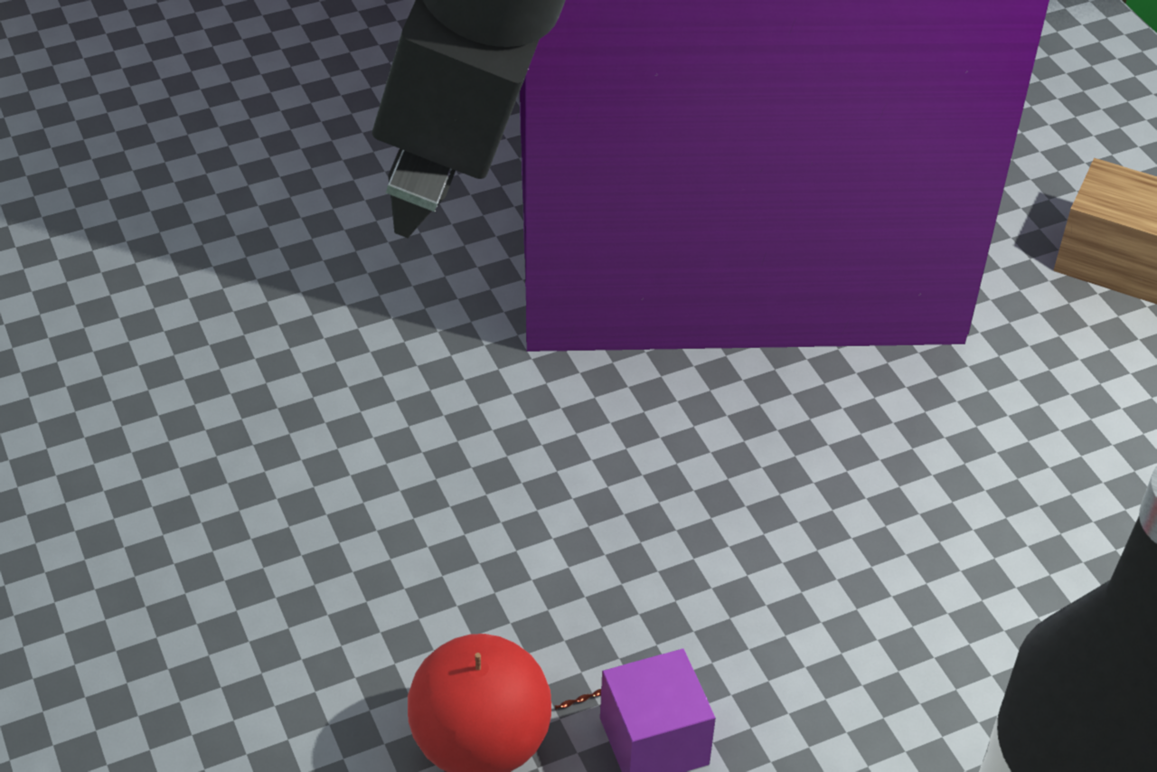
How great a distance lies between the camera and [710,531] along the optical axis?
0.989 meters

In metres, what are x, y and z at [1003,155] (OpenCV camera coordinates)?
(0.220, -0.119, 0.983)

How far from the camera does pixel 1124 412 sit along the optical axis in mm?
1052

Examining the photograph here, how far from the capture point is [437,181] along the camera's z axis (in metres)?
0.758

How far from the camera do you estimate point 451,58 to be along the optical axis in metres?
0.715

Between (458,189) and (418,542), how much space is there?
276mm

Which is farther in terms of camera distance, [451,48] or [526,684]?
[526,684]

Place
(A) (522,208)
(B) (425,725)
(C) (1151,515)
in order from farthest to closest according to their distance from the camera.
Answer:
(A) (522,208)
(B) (425,725)
(C) (1151,515)

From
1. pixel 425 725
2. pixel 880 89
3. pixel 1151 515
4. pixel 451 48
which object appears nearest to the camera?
pixel 1151 515

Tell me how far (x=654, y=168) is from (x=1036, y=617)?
29.9 cm

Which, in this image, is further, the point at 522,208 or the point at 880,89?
the point at 522,208

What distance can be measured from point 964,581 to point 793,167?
0.754 feet

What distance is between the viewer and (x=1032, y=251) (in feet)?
3.739

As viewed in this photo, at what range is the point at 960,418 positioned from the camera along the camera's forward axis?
1.047m

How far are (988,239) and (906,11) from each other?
16.4cm

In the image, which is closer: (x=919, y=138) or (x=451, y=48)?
(x=451, y=48)

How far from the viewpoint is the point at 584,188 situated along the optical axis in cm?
98.7

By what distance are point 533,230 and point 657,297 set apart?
8.5 centimetres

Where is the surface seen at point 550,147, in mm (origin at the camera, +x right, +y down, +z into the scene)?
(-14, -121, 966)

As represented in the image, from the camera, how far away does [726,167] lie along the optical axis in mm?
981

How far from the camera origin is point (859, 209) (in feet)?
3.301

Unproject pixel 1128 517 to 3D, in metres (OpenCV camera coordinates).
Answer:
(0.290, 0.069, 1.001)

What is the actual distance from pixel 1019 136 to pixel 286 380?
1.626 feet
